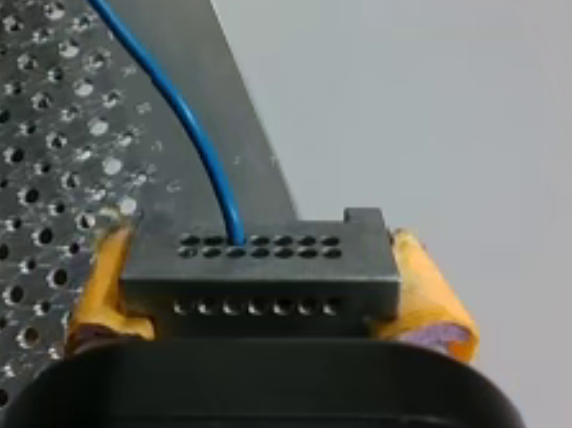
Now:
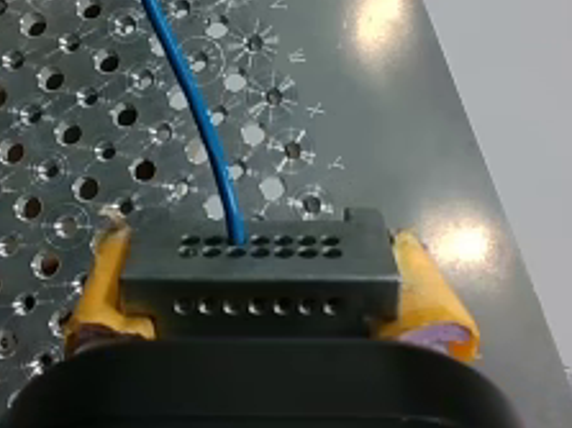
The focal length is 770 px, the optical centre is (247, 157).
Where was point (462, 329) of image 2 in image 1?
on the gripper
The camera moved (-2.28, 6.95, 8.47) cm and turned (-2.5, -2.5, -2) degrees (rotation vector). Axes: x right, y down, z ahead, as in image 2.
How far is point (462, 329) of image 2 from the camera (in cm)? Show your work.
Same point in image 1: it moves with the camera, so can't triangulate
Estimated depth ≈ 10.4 cm
